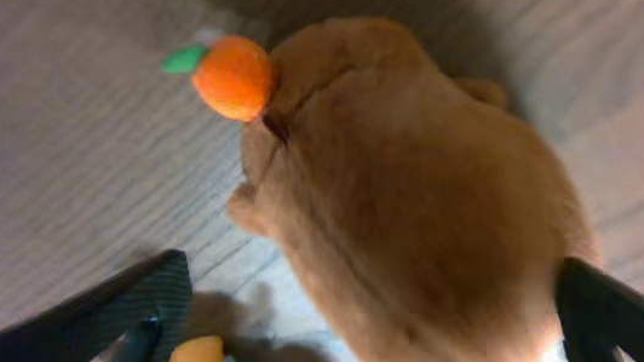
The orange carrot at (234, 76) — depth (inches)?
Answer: 4 inches
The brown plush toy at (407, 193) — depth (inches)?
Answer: 3 inches
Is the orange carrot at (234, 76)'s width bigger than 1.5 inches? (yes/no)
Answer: no
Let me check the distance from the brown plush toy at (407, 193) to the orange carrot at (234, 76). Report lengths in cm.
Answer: 5 centimetres
